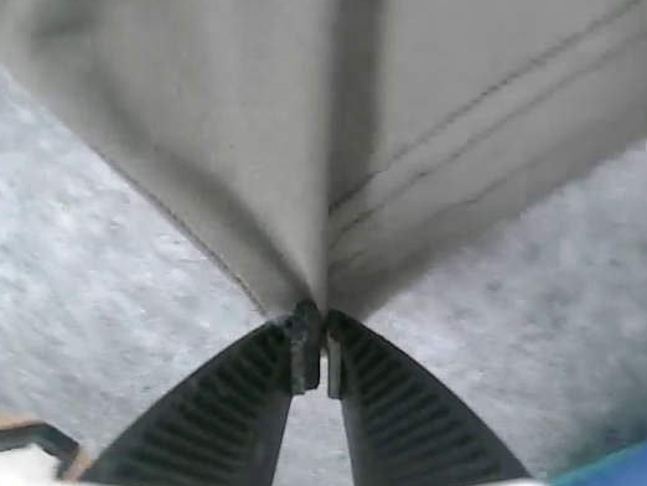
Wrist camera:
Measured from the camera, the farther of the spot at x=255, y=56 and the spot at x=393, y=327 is the spot at x=393, y=327.
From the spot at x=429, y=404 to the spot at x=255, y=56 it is 0.088 m.
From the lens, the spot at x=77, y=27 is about 0.132 m away.
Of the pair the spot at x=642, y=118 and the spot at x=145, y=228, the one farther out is the spot at x=145, y=228.
